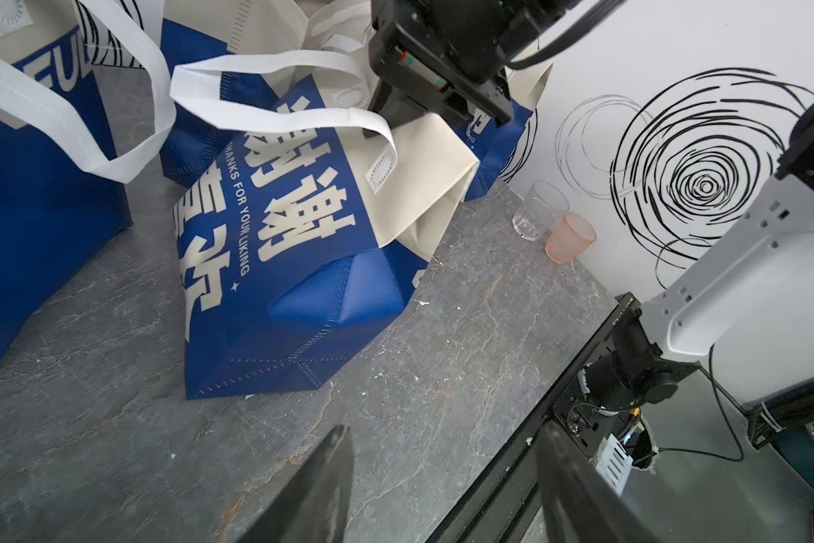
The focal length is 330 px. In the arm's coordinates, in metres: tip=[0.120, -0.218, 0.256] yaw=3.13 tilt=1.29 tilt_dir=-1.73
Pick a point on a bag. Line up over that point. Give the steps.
Bag: at (51, 210)
Where the gripper would land: (295, 539)
Gap right in the picture ≈ -0.227 m
Gap up in the picture ≈ 0.150 m
Picture right, in the arm's axes = (cos(yaw), sin(yaw)) = (cos(3.13), sin(3.13)) = (-1.000, 0.012)
Picture up, in the arm's axes = (-sin(yaw), cos(yaw)) = (-0.012, -1.000)
Move = gap right · picture right + gap up · picture up = -0.227 · (-1.000, 0.012) + 0.150 · (-0.012, -1.000) = (0.225, -0.153) m
Goal = tip + move = (0.120, -0.218) + (0.225, -0.153) = (0.345, -0.371) m
Length of the move = √(0.225² + (-0.153)²) = 0.272 m
Lined up before the move (within 0.02 m)? 0.272 ≥ 0.02, so no
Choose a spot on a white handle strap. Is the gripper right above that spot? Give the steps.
White handle strap: at (120, 169)
Where the gripper would land: (295, 539)
Gap right in the picture ≈ -0.169 m
Gap up in the picture ≈ 0.137 m
Picture right, in the arm's axes = (cos(yaw), sin(yaw)) = (cos(3.13), sin(3.13)) = (-1.000, 0.012)
Picture up, in the arm's axes = (-sin(yaw), cos(yaw)) = (-0.012, -1.000)
Move = gap right · picture right + gap up · picture up = -0.169 · (-1.000, 0.012) + 0.137 · (-0.012, -1.000) = (0.167, -0.139) m
Goal = tip + move = (0.120, -0.218) + (0.167, -0.139) = (0.287, -0.357) m
Length of the move = √(0.167² + (-0.139)²) = 0.217 m
Lined up (within 0.02 m)? 0.217 ≥ 0.02, so no
